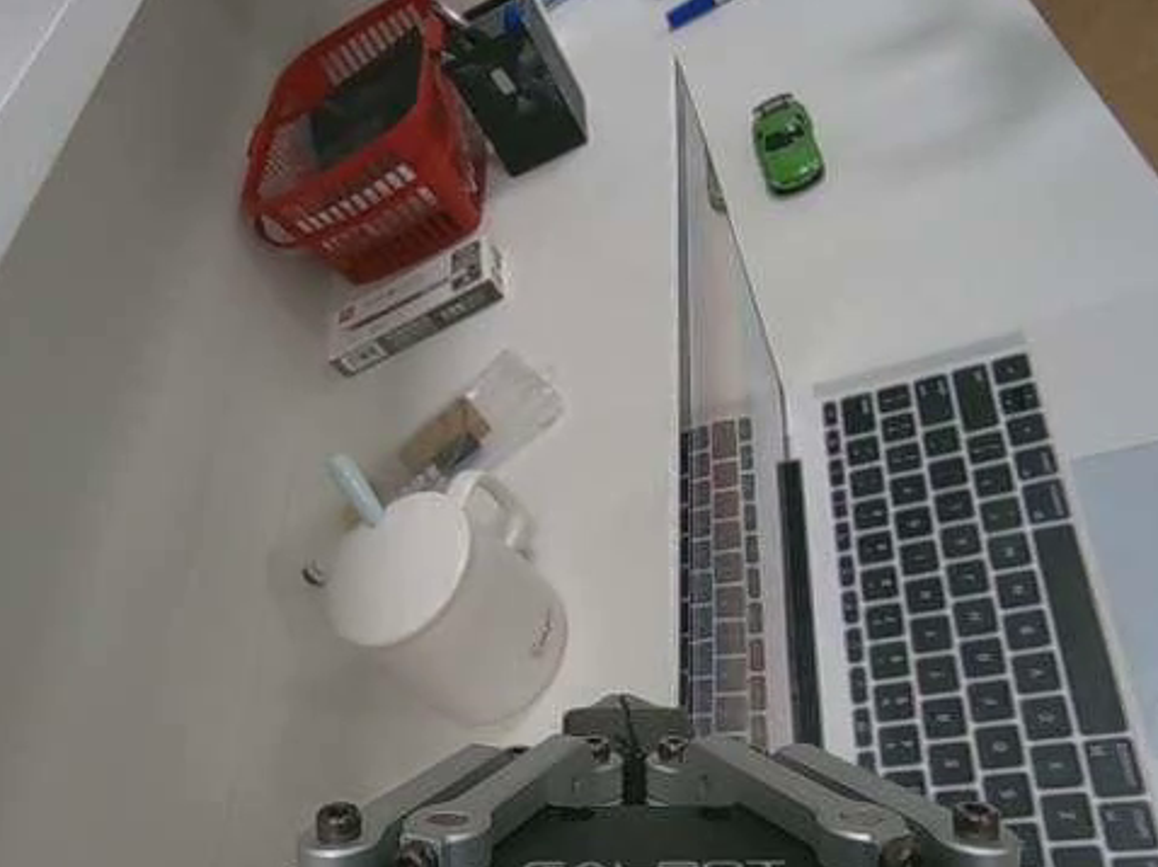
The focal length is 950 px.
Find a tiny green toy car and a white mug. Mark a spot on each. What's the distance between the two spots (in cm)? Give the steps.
Tiny green toy car: at (781, 141), depth ≈ 62.8 cm
White mug: at (439, 599), depth ≈ 42.5 cm
Difference in the image plane ≈ 34.5 cm
Depth difference = 62.8 − 42.5 = 20.3 cm
Distance = √(difference in the image plane² + depth difference²) = √(34.5² + 20.3²) = 40.0 cm
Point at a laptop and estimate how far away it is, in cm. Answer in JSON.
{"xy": [960, 635], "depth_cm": 39.1}
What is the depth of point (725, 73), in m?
0.731
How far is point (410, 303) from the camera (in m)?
0.709
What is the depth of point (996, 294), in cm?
49.2
